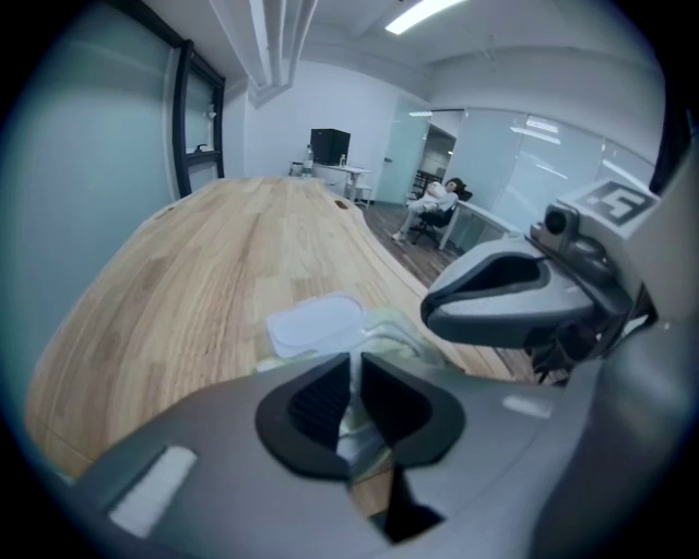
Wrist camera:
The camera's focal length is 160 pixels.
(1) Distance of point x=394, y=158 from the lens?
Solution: 10.4 ft
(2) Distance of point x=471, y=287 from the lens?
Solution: 0.3 ft
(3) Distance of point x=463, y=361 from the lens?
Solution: 0.6 ft
